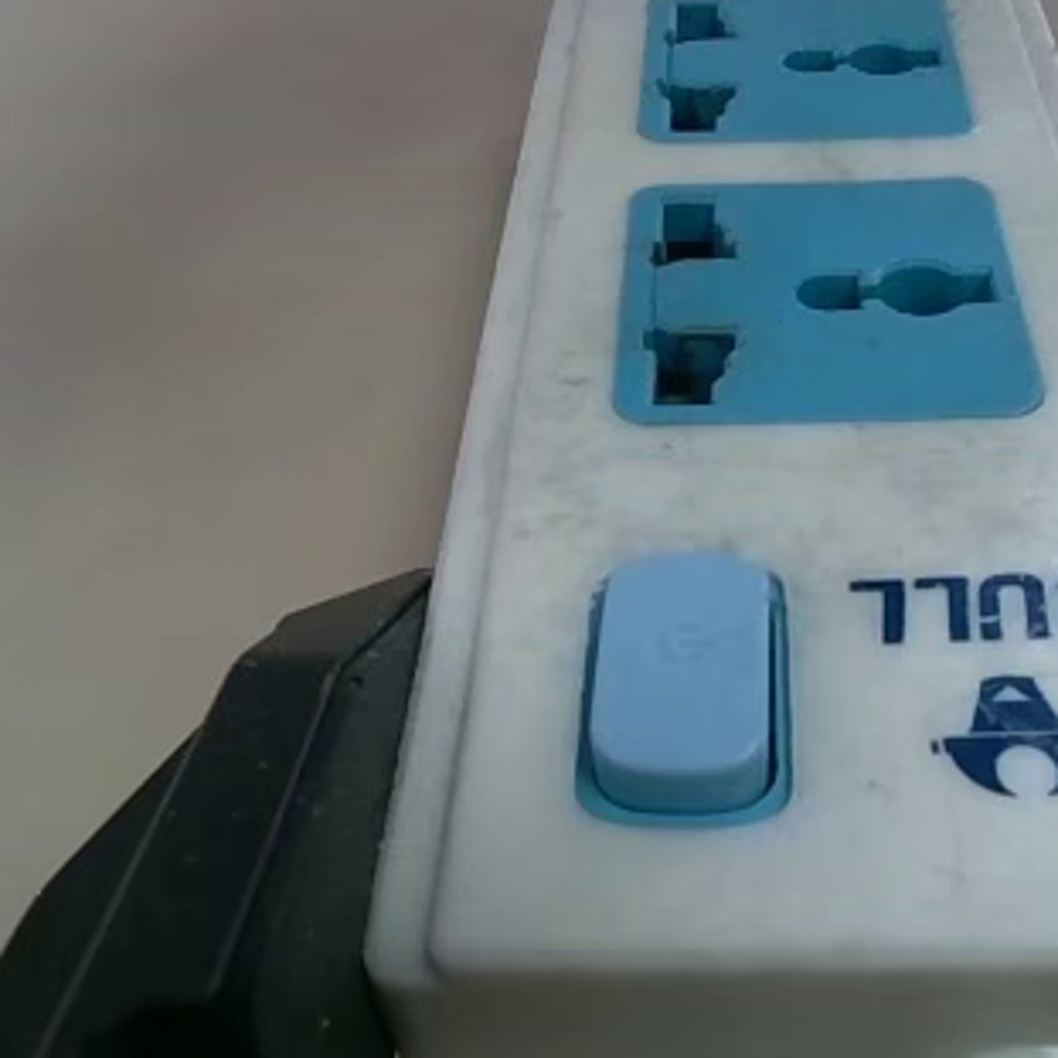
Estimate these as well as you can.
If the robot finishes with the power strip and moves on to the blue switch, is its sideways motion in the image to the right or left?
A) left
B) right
A
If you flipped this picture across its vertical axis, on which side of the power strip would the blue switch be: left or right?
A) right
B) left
A
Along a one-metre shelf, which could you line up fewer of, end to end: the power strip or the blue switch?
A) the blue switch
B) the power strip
B
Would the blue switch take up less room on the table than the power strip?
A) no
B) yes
B
